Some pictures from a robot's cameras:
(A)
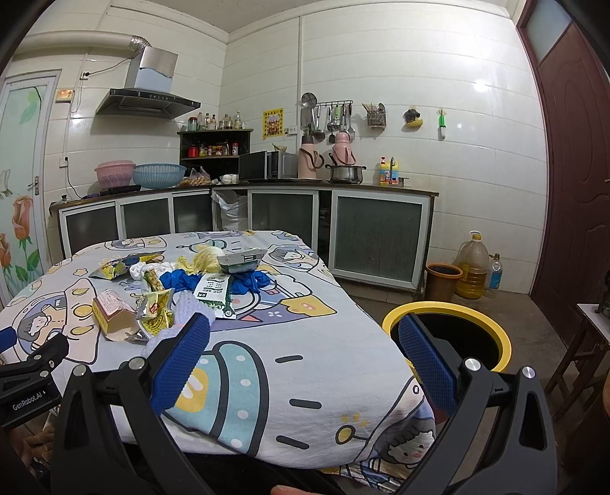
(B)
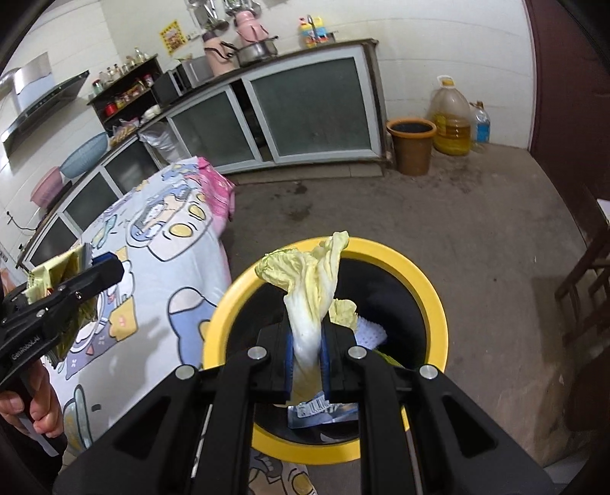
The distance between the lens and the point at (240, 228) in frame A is 1961 millimetres.
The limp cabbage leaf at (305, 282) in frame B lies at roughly 105 millimetres from the camera.
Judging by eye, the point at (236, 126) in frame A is 2285 millimetres from the camera.
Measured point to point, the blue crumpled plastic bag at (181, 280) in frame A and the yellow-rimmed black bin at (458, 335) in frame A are 612 millimetres apart.
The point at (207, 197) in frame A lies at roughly 1960 millimetres from the camera.
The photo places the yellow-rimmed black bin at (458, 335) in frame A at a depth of 431 millimetres.
